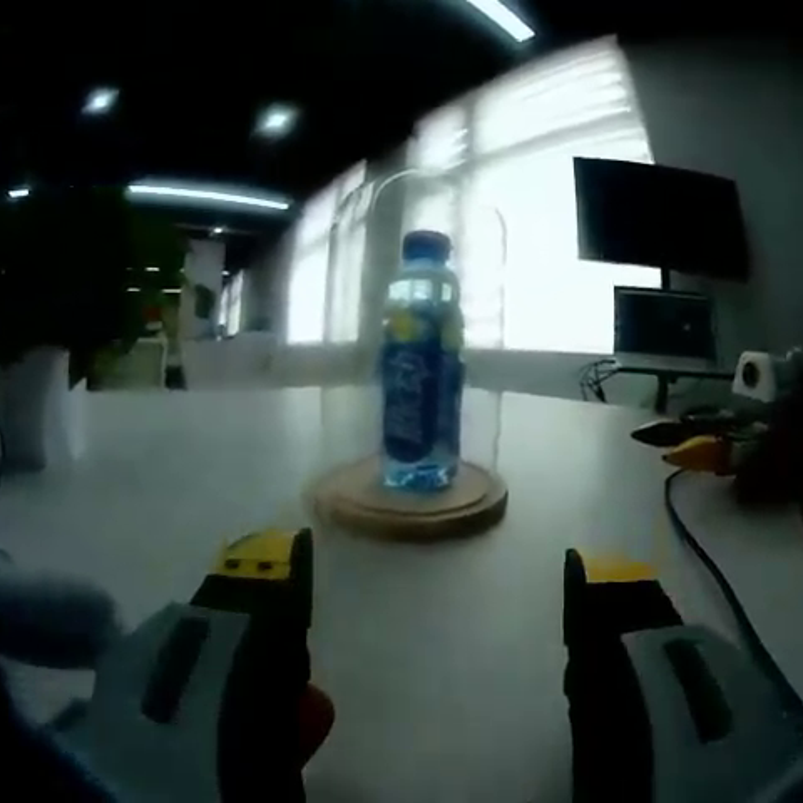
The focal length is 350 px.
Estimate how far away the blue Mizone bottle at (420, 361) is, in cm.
27.4
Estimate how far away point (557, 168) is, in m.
1.521
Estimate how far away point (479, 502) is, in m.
0.260
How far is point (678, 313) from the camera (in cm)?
95.9
